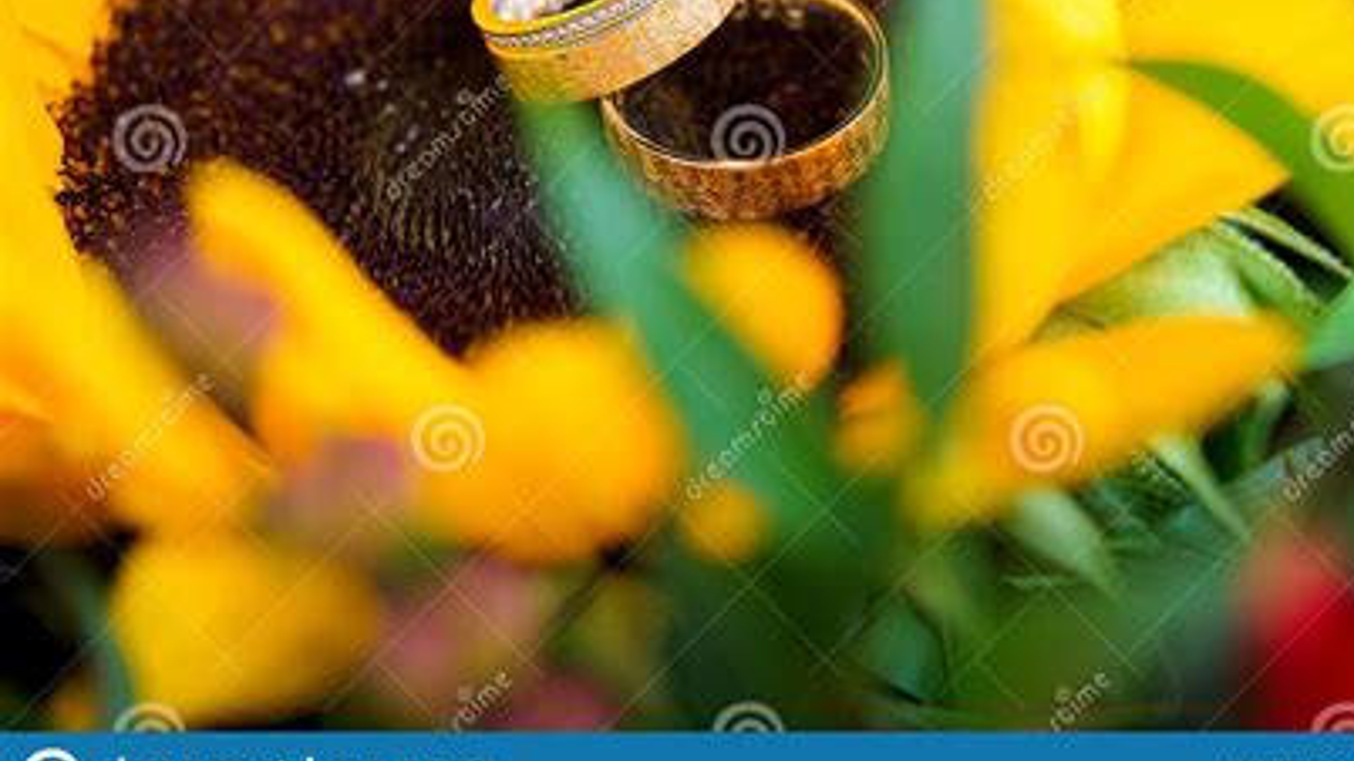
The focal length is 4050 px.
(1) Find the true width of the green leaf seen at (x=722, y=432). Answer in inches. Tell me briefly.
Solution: 0.4 inches, roughly.
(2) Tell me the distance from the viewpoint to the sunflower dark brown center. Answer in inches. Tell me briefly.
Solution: Close to 12.7 inches.
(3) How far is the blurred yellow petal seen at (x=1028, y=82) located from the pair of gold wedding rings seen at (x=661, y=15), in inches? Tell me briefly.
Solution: Just about 1.2 inches.
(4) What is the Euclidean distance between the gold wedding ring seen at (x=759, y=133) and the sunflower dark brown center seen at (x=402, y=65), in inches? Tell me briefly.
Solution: The distance is about 1.1 inches.
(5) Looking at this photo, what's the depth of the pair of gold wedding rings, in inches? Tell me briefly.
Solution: 12.4 inches.
